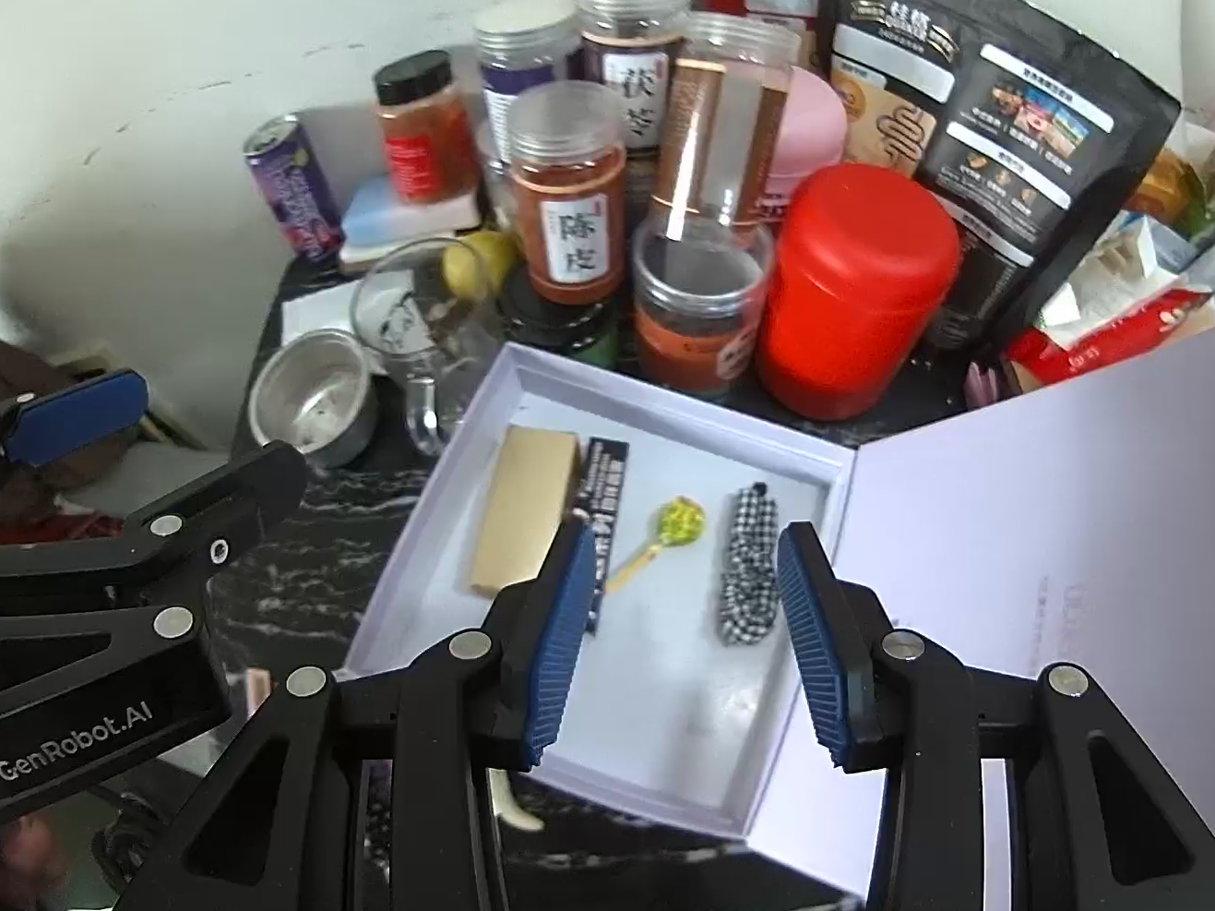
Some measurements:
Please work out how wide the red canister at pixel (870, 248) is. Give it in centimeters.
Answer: about 9.4 cm
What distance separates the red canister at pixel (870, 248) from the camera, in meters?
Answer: about 0.271 m
